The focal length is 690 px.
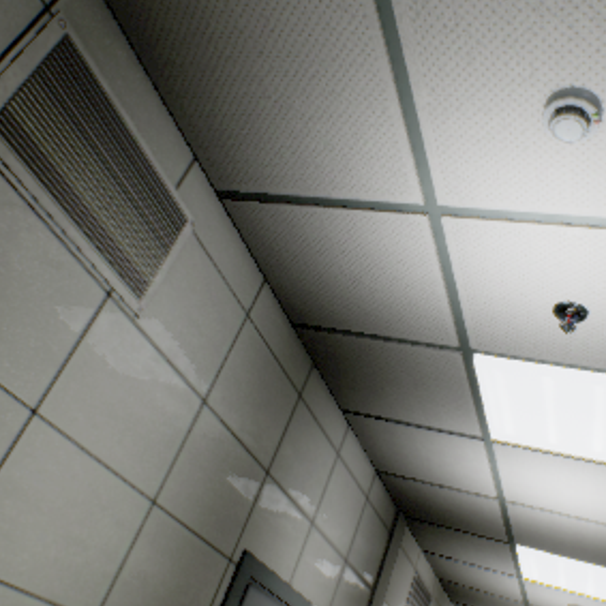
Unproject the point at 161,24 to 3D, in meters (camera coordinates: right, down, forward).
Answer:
(-0.46, -0.92, 2.35)

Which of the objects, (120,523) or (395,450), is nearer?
(120,523)

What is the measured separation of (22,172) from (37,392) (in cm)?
71

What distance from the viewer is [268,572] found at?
153 inches

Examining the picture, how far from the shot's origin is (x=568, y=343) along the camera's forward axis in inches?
116

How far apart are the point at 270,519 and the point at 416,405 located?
3.49ft

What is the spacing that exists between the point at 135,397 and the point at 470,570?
516cm

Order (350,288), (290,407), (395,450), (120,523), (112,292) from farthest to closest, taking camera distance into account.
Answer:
(395,450) > (290,407) > (350,288) > (120,523) > (112,292)

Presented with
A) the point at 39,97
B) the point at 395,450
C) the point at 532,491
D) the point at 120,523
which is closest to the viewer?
the point at 39,97

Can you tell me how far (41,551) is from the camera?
2.43 m

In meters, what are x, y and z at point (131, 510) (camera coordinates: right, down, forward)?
(-0.68, 0.84, 2.82)

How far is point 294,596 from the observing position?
13.8 ft

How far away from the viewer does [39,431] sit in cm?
236

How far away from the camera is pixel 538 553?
5495 millimetres

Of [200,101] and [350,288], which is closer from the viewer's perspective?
[200,101]

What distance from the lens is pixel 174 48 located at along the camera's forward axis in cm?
242

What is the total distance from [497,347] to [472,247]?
727mm

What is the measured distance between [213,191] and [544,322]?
5.08 ft

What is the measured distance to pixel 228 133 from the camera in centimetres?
268

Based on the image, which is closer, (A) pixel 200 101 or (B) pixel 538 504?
(A) pixel 200 101

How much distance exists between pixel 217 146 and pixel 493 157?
3.63ft

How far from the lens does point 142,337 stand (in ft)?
9.04

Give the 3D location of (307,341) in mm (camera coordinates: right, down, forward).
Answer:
(41, 224, 3876)
